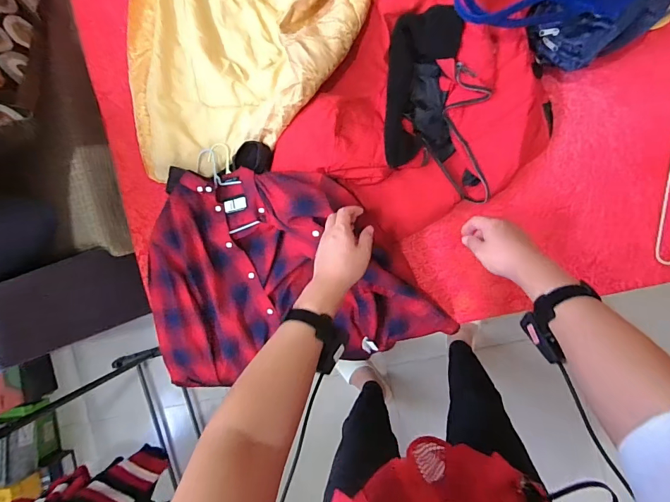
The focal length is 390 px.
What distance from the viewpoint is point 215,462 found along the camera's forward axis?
1.241ft

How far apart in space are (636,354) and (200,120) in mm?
907

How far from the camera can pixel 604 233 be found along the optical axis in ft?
2.698

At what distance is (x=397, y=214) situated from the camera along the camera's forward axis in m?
0.880

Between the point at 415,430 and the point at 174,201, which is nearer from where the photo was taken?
the point at 174,201

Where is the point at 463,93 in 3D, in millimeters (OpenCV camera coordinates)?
(260, -319, 775)

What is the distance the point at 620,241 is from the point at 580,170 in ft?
0.554

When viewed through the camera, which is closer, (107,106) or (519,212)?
(519,212)

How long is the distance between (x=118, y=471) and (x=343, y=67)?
3.453ft

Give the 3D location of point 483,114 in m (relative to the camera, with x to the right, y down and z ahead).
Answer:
(0.299, -0.275, 0.774)

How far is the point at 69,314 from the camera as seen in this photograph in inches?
38.12

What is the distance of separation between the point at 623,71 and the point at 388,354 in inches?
42.09

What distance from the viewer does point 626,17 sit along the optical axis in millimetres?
646

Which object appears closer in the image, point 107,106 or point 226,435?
point 226,435

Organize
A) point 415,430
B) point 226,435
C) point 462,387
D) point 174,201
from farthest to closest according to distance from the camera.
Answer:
point 415,430
point 462,387
point 174,201
point 226,435

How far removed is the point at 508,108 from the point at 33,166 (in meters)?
1.187

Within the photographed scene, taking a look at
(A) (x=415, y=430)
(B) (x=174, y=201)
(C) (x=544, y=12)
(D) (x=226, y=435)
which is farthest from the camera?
(A) (x=415, y=430)

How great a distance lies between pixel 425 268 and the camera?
882mm

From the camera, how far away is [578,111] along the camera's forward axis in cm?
81.5

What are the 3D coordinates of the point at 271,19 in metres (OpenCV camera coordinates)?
(-0.144, -0.526, 0.864)

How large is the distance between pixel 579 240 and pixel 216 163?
0.820 metres

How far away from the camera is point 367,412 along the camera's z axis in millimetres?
1114

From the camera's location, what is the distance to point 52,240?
3.776 feet
